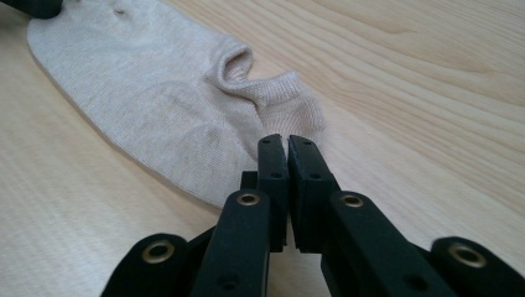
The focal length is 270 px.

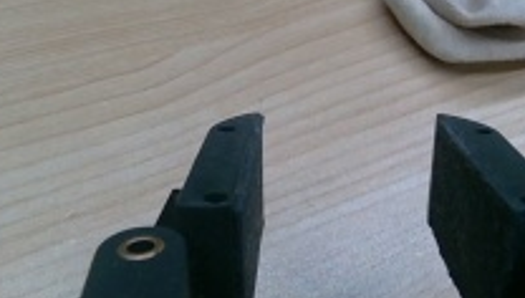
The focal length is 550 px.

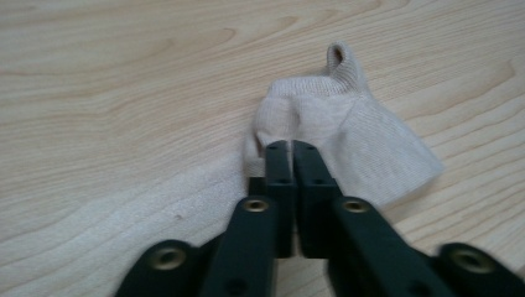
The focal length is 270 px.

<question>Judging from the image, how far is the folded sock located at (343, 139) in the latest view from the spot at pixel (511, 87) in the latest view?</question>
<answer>Looks like 16.6cm.</answer>
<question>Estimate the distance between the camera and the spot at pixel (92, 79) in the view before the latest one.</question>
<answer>Looks like 17.8cm.</answer>
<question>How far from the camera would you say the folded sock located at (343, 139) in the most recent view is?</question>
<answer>I'd estimate 10.5cm.</answer>
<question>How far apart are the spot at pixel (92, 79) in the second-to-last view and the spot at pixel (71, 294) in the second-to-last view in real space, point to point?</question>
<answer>Estimated: 7.4cm.</answer>
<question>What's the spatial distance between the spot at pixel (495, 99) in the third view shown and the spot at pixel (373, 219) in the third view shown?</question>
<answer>Estimated: 17.7cm.</answer>
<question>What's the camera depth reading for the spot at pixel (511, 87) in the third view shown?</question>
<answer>Roughly 18.5cm from the viewpoint.</answer>
